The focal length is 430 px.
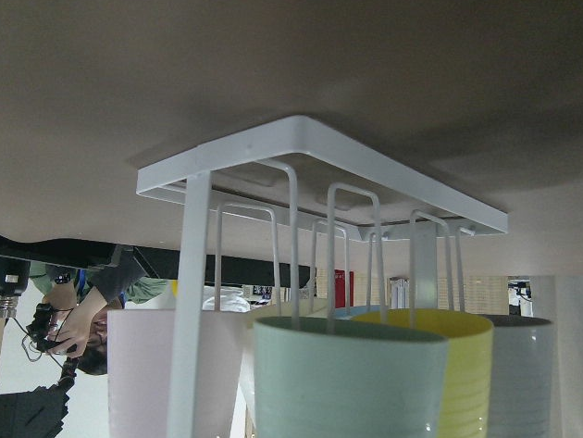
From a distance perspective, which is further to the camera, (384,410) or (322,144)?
(322,144)

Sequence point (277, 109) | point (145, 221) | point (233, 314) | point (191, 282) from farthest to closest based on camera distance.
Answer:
point (145, 221), point (233, 314), point (191, 282), point (277, 109)

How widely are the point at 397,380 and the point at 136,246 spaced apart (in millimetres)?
581

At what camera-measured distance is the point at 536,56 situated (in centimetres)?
12.0

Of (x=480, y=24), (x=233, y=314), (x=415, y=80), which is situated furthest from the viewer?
(x=233, y=314)

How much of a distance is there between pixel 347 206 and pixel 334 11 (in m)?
0.220

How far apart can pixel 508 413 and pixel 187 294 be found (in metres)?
0.192

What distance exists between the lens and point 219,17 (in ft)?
0.364

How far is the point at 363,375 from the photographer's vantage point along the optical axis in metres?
0.137

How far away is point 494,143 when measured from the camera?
18.4 cm

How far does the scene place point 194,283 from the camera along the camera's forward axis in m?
0.190

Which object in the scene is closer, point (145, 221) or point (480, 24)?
point (480, 24)

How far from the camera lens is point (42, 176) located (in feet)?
0.899

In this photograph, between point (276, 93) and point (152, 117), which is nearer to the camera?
point (276, 93)

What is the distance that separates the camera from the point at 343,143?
178mm

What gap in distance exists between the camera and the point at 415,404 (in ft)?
0.468

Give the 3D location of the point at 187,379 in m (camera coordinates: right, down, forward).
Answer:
(-0.044, 0.068, 0.183)

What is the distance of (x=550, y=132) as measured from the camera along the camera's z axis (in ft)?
0.563

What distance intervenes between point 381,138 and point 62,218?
35.6 centimetres

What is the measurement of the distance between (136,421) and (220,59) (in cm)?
17.0

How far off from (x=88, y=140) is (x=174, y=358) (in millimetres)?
110

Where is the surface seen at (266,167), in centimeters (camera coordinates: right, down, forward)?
(-1.3, -2.8, 23.3)

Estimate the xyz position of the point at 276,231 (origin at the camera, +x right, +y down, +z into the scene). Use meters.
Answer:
(-0.010, 0.009, 0.294)
